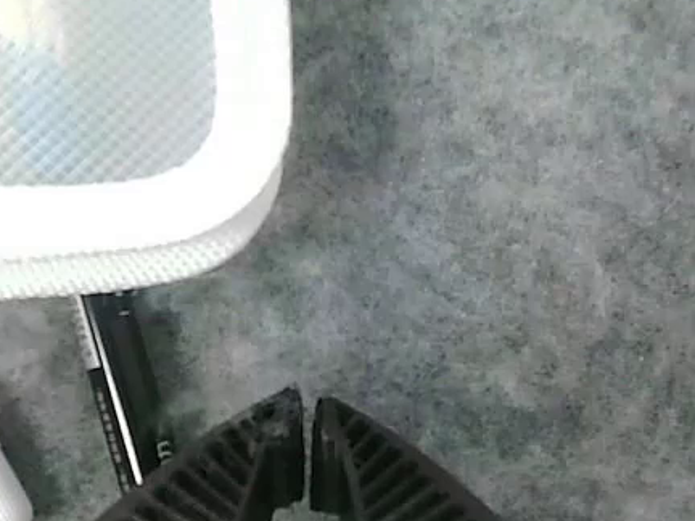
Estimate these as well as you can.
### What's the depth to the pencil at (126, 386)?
5.1 inches

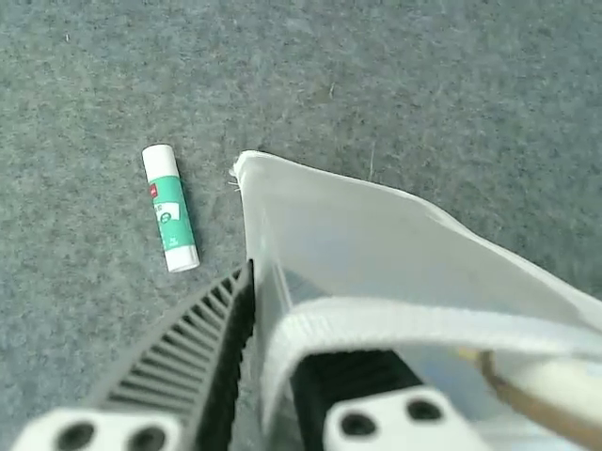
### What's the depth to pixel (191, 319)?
4.2 inches

